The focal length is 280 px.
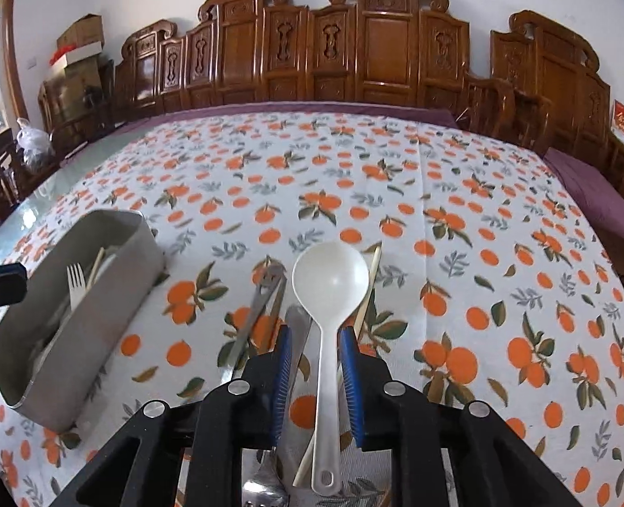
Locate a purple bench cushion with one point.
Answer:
[598,188]

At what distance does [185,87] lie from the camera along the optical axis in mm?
1246

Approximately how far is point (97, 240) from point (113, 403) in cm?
19.6

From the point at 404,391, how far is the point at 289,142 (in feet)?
1.446

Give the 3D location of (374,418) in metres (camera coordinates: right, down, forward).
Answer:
(0.017, 0.045, 0.066)

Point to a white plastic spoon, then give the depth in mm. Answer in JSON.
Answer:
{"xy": [330, 278], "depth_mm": 202}

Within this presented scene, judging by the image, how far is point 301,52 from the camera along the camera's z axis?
102.3 cm

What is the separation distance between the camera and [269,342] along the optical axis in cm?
18.4

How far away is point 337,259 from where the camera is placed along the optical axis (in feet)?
0.681

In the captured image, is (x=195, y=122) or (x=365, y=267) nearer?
(x=365, y=267)

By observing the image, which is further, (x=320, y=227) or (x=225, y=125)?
(x=225, y=125)

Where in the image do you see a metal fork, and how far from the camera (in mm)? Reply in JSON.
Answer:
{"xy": [266, 495], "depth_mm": 108}

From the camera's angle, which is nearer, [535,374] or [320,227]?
[535,374]

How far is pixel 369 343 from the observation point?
179 mm

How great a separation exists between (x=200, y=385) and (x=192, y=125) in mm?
649

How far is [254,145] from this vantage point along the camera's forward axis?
0.447m

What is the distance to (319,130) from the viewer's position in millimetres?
481

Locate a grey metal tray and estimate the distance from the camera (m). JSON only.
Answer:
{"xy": [105, 296], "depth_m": 0.169}

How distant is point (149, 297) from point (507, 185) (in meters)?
0.473

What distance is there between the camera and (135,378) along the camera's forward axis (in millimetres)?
161

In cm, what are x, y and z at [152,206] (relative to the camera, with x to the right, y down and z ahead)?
(-21.5, -6.5, 32.9)
